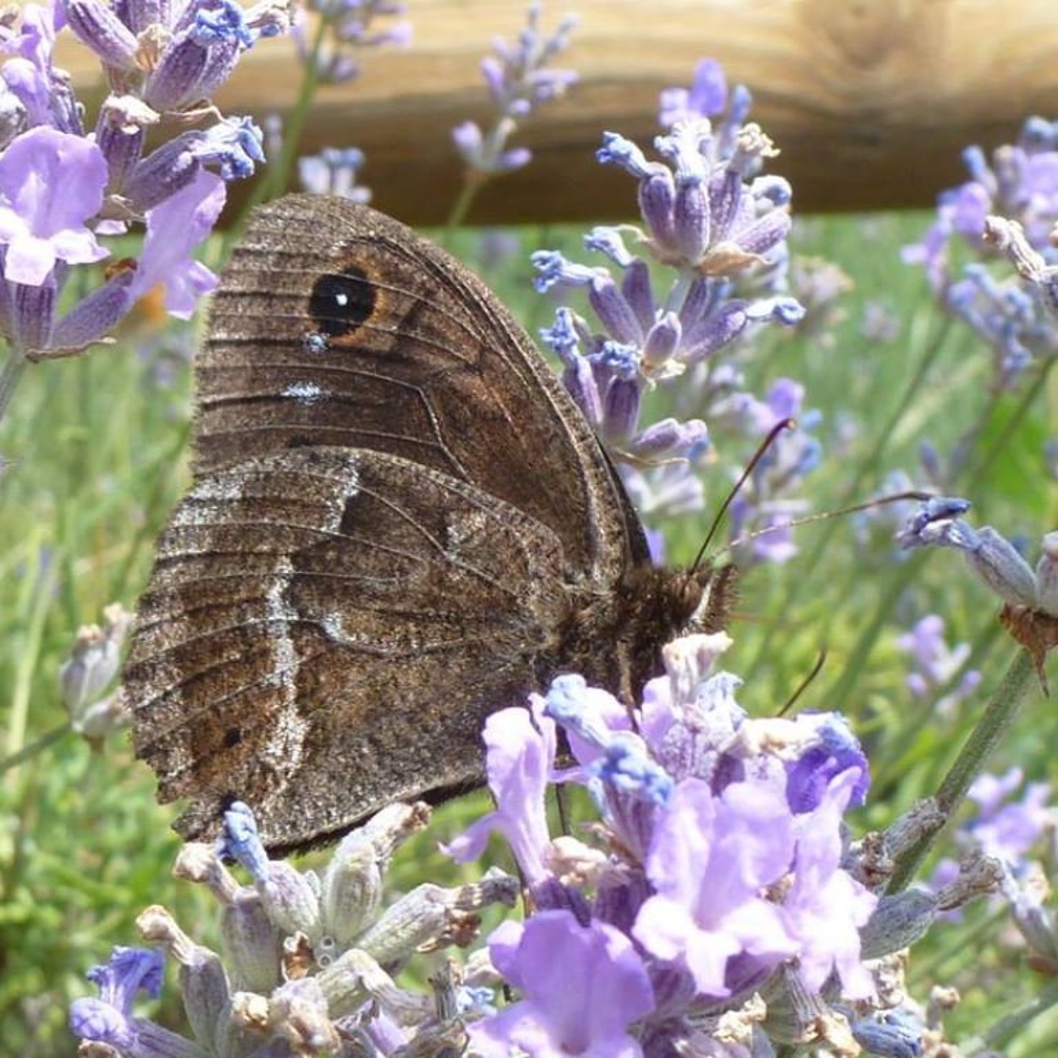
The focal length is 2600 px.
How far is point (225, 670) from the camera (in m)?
0.168
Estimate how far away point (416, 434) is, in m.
0.172
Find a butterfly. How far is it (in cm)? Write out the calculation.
Pixel: (378, 540)
Endpoints: (328, 839), (423, 241)
Apparent span = √((423 − 328)² + (839 − 241)²) = 605 px
True span ≈ 3.9 cm
Depth = focal length × true span ÷ apparent span = 2600 × 3.9 ÷ 605 = 16.8 cm
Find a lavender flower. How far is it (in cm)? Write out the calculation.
Pixel: (696, 303)
Endpoints: (641, 511), (717, 66)
Apparent span = √((717 − 641)² + (511 − 66)²) = 451 px
True span ≈ 2.9 cm
Depth = focal length × true span ÷ apparent span = 2600 × 2.9 ÷ 451 = 16.7 cm
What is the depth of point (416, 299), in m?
0.169
